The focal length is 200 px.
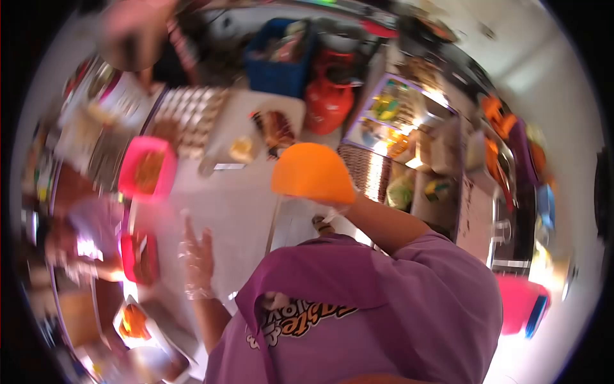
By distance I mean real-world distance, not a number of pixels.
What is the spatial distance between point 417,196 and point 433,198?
0.359ft

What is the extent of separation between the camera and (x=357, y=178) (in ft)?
4.580

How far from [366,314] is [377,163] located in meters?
1.387

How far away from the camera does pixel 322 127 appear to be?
1.239 metres

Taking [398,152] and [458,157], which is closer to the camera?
[458,157]

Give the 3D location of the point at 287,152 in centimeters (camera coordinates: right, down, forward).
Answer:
(-4.5, -8.6, 37.7)

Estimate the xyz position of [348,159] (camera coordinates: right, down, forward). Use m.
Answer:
(0.279, -0.280, 1.431)

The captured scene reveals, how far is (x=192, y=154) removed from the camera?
22.04 inches

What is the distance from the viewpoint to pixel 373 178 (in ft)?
4.586

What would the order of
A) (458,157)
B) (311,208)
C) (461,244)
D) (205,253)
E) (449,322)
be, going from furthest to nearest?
(311,208) → (458,157) → (461,244) → (205,253) → (449,322)

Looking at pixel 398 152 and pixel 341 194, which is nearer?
pixel 341 194

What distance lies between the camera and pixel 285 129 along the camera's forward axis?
618mm

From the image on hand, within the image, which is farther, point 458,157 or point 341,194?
point 458,157

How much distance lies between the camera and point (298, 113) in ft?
2.121

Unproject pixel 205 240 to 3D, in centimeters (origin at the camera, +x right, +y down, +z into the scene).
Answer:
(-19.0, 7.9, 31.3)

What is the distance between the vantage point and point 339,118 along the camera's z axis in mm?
1139

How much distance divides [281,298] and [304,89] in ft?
3.649

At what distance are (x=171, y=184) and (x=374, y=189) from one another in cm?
126.8

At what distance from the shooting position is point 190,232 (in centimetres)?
32.6

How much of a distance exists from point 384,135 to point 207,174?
1101 millimetres

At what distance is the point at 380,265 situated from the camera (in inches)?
8.69

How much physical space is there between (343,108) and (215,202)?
0.878m

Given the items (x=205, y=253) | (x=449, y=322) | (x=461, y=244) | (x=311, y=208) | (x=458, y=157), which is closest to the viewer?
(x=449, y=322)
